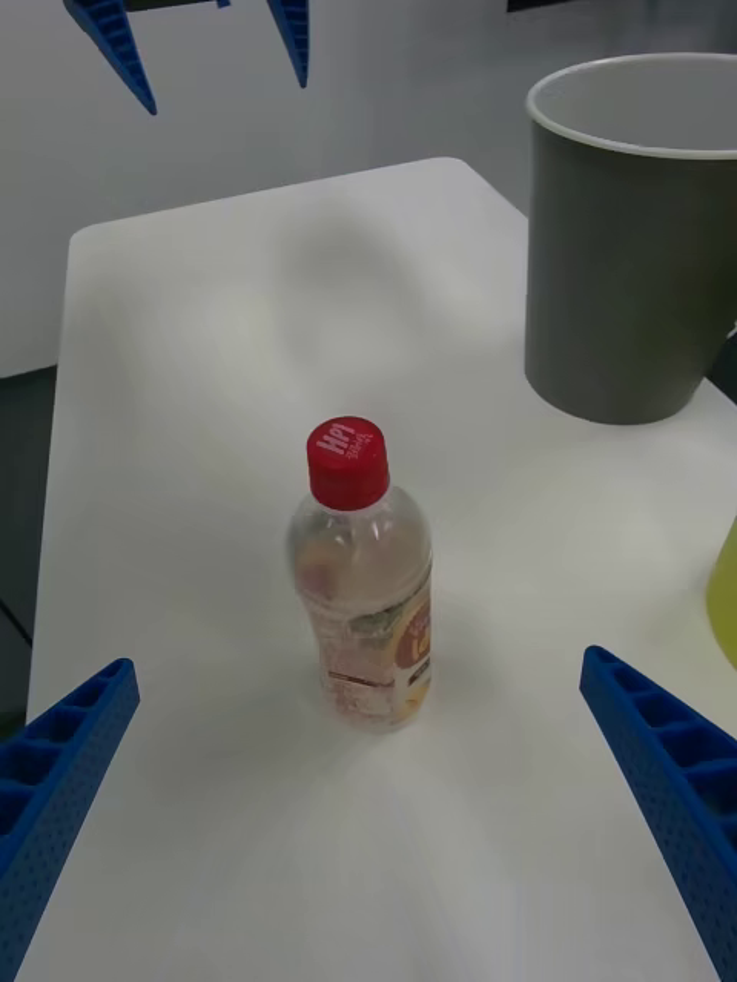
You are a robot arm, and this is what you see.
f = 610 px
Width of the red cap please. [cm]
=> 2.9cm.
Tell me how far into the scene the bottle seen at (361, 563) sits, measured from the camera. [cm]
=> 24.7cm.
